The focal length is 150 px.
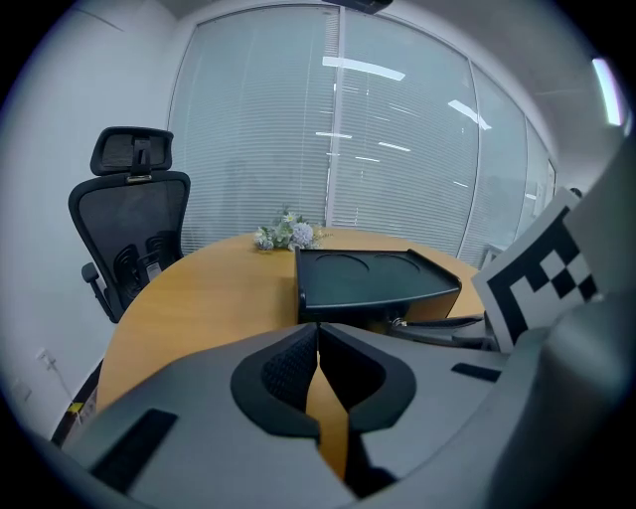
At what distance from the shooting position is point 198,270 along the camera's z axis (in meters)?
0.274

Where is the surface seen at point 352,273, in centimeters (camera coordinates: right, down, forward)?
(4.6, 2.6, 18.9)

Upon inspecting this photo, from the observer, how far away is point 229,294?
0.225m

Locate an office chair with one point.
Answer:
[128,218]

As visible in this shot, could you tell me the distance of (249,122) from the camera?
0.591 metres

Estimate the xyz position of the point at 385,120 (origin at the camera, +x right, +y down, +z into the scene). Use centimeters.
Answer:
(36.2, -70.6, 60.1)

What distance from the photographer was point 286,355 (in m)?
0.069

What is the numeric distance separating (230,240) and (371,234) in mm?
611

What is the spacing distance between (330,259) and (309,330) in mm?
138

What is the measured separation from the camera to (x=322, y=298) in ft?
0.456

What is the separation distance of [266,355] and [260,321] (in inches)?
5.46

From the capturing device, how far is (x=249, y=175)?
2.312 feet

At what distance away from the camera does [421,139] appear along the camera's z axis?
62.9cm

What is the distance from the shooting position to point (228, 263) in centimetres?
31.9

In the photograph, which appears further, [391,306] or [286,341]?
[391,306]

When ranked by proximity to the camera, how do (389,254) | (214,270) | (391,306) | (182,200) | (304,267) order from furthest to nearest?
1. (182,200)
2. (214,270)
3. (389,254)
4. (304,267)
5. (391,306)

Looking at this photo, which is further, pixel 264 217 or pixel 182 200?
pixel 264 217

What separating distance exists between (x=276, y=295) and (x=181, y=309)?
15.3cm
